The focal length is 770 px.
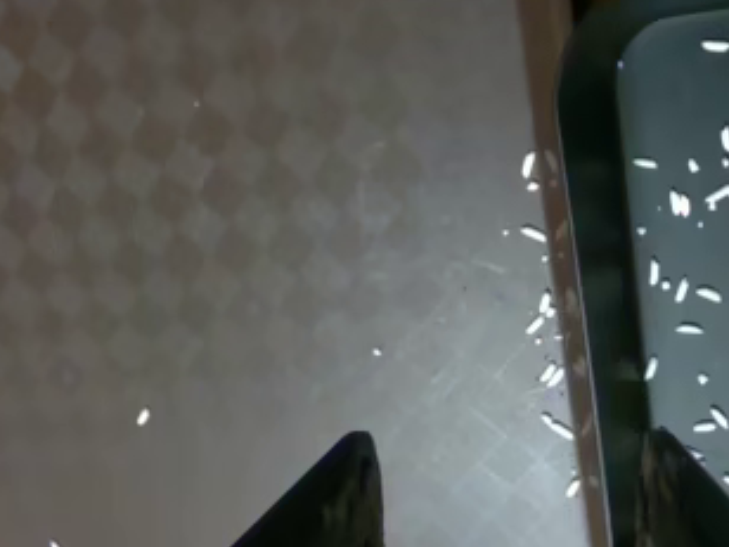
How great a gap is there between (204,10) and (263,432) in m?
0.125

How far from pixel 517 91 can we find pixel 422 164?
0.032 m

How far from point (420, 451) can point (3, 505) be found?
15.8 cm

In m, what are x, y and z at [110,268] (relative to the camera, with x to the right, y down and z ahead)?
(-0.075, -0.002, 0.249)

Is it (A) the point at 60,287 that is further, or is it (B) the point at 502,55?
(A) the point at 60,287

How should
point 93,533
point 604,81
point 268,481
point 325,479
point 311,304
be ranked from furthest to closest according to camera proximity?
1. point 93,533
2. point 268,481
3. point 311,304
4. point 604,81
5. point 325,479

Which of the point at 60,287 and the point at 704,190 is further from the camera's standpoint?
the point at 60,287

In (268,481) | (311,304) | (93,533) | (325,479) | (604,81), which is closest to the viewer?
(325,479)

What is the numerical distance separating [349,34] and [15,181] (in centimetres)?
11.8

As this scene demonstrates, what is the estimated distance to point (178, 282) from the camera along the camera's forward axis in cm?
24.2

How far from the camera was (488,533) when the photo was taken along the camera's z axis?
0.231 metres

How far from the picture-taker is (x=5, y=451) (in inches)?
11.39

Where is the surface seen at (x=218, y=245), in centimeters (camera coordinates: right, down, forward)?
(-4.0, -0.9, 23.2)

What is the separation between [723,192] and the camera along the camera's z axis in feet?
0.577

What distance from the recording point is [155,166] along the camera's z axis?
0.231 m

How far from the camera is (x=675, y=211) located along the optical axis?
0.182 meters

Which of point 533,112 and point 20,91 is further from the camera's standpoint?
point 20,91

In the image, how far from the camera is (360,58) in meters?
0.198

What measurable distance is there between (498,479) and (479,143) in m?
0.098

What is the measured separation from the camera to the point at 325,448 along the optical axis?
9.54 inches

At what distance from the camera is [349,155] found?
0.683 ft

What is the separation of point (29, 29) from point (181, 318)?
93 millimetres

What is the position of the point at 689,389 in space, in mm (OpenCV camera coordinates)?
(86, 31, 195)
